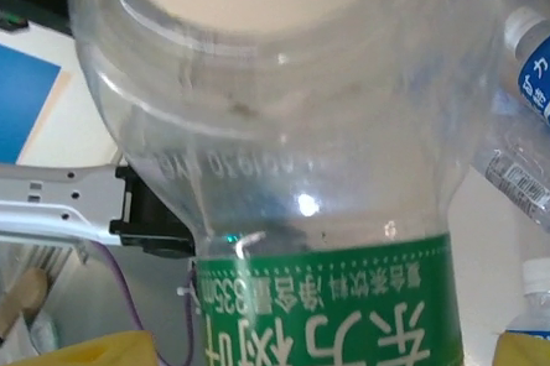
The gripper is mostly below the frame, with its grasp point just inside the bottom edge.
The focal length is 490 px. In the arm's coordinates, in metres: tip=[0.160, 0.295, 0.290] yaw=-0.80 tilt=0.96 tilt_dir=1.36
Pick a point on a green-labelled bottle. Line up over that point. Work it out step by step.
Green-labelled bottle: pixel (321, 355)
Going straight down, the gripper lands at: (325, 355)
Error right in the image ~ 0.011 m
Error up in the image ~ 0.001 m
Image right, in the arm's axes = (cos(yaw), sin(yaw)) = (cos(-0.80), sin(-0.80)) = (0.697, -0.717)
Image up, in the arm's axes = (-sin(yaw), cos(yaw)) = (0.717, 0.697)
Move = error right * image right + error up * image up = 0.011 * (0.697, -0.717) + 0.001 * (0.717, 0.697) = (0.008, -0.007) m
Target = tip + move = (0.160, 0.295) + (0.008, -0.007) = (0.168, 0.288) m
Length of the move = sqrt(0.008**2 + (-0.007)**2) = 0.011 m
Lined up already (within 0.02 m)? 0.011 < 0.02, so yes
